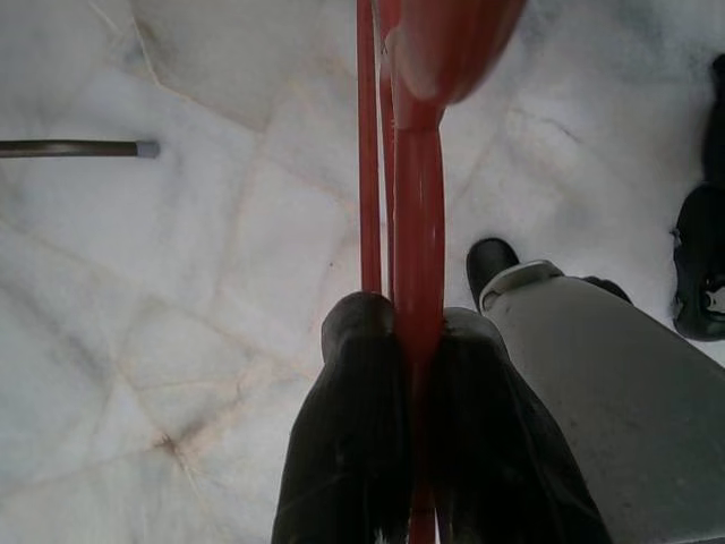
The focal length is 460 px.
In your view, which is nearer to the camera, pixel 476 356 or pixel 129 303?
pixel 476 356

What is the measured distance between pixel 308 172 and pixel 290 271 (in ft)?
0.46

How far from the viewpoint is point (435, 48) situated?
69mm

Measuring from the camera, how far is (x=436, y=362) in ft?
0.25

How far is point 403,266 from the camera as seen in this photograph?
0.08 m

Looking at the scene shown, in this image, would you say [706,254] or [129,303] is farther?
[129,303]

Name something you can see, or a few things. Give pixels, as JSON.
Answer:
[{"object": "red hanger", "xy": [417, 226]}]

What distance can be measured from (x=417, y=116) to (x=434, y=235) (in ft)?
0.06

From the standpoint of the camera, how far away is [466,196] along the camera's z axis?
1.973 ft

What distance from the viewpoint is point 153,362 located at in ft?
2.33

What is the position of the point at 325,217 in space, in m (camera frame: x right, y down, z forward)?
(-0.057, -0.077, 0.628)

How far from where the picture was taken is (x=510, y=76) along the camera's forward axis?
0.57 meters

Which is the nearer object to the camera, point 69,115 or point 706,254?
point 706,254

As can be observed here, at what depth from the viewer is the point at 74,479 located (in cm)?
77.7

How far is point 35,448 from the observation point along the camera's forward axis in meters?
0.78

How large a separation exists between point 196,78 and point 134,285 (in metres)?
0.31

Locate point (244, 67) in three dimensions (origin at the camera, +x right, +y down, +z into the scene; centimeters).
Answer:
(-16.4, -27.4, 60.6)

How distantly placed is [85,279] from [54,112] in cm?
24.3
